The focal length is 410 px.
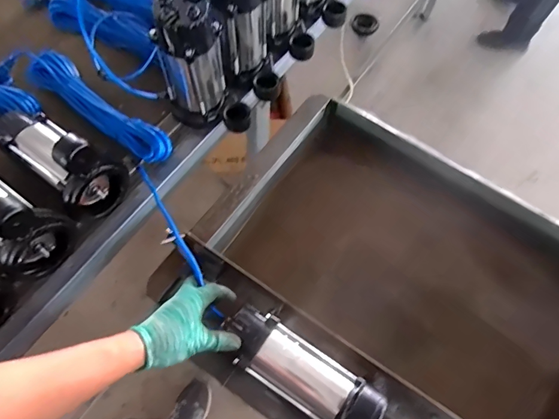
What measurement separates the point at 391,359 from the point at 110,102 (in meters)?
0.88

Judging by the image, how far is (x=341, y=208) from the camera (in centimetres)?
92.3

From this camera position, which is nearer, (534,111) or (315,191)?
(315,191)

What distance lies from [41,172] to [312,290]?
0.58 metres

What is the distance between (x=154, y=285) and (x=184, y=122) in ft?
1.10

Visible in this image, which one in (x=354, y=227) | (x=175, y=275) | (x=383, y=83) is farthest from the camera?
(x=383, y=83)

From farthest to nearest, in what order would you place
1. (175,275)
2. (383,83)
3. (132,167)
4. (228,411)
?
1. (383,83)
2. (228,411)
3. (132,167)
4. (175,275)

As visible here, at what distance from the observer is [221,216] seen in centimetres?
75.8

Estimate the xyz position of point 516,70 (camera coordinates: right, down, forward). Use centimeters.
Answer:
(120.9, -70.7, 213.2)

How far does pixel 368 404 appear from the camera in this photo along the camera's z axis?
0.46m

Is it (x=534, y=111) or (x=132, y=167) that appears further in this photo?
(x=534, y=111)

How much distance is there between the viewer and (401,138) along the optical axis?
0.87m

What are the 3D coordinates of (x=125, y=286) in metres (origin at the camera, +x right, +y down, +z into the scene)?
(-0.566, 0.286, 1.492)

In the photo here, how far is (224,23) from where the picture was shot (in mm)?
780

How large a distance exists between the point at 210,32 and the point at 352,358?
57.9cm

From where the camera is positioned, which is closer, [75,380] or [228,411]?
[75,380]

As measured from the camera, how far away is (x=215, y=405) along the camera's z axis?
1.32 m

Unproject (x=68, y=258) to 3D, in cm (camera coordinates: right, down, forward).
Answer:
(-36.4, 8.6, 70.1)

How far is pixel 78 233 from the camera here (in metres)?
0.70

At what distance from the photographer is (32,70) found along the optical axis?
0.83 meters

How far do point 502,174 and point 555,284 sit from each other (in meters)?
0.68

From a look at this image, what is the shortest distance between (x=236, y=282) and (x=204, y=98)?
0.35 m

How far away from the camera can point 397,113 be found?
2102 mm
